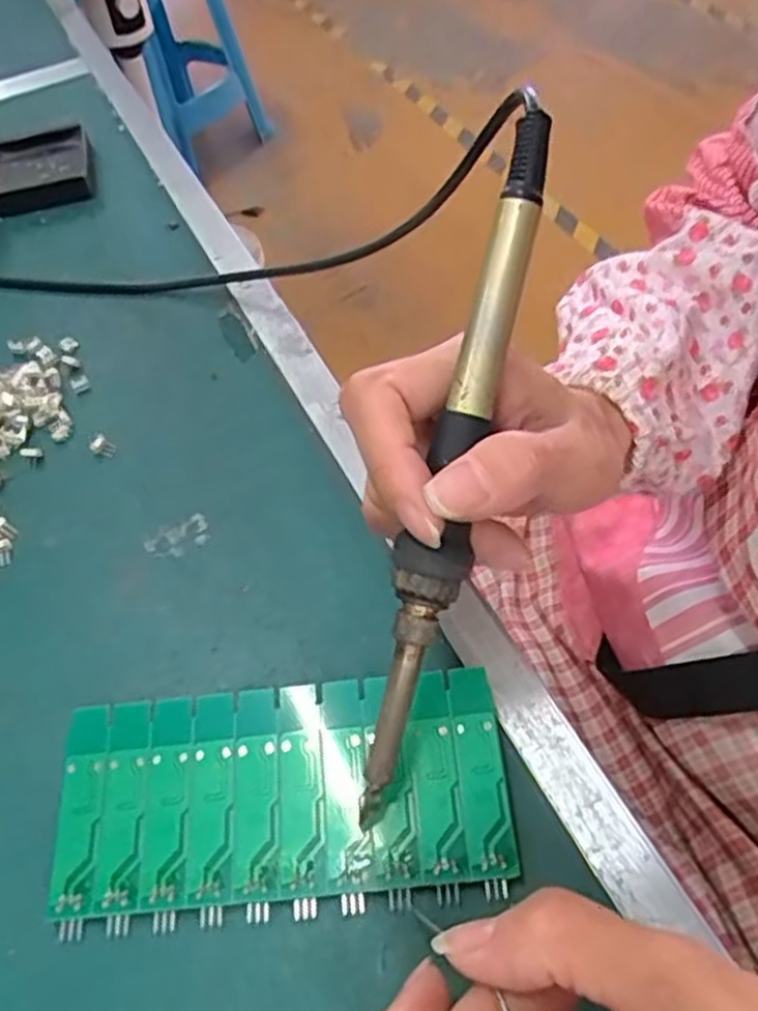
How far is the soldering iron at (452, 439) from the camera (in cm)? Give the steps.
Opposite edges: (526, 93), (382, 808)
Physical size across the view: about 20.7 cm
Size in the image = sqrt((526 - 382)^2 + (808 - 93)^2) = 729 px
Focal length: about 790 px
Depth = focal length * physical size / size in the image = 790 * 20.7 / 729 = 22.4 cm
